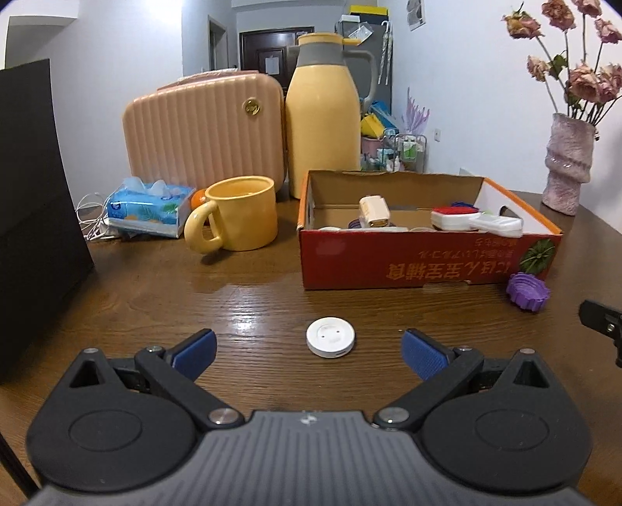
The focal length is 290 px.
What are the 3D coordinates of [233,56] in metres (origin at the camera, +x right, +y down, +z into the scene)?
(-1.147, -3.040, 3.468)

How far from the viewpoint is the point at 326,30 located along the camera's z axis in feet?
11.362

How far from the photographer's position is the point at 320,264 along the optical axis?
0.284 metres

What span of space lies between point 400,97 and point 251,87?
2.463m

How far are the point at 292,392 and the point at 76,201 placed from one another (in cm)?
375.6

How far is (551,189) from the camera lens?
515 millimetres

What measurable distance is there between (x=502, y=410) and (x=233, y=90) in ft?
1.664

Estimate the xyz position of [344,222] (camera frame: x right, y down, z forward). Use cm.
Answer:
(5.3, -5.7, 44.5)

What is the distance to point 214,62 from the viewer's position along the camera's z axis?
3022mm

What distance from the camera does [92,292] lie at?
0.305 metres

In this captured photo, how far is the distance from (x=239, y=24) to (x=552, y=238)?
16.430ft

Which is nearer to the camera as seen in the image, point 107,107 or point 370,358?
point 370,358

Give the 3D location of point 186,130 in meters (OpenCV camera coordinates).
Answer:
(-0.215, -0.224, 0.439)

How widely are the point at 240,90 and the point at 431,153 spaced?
178.8 cm

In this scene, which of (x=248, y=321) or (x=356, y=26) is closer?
(x=248, y=321)

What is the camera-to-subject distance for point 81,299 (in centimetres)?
29.1

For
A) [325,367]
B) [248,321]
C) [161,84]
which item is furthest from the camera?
[161,84]

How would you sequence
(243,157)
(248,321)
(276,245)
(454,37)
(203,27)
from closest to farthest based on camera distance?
(248,321) < (276,245) < (243,157) < (454,37) < (203,27)

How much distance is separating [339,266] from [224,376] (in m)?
0.149

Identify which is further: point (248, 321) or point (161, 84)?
point (161, 84)

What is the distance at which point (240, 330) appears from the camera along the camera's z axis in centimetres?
25.8

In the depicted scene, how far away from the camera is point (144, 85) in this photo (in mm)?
2053

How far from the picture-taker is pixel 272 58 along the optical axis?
373.8cm
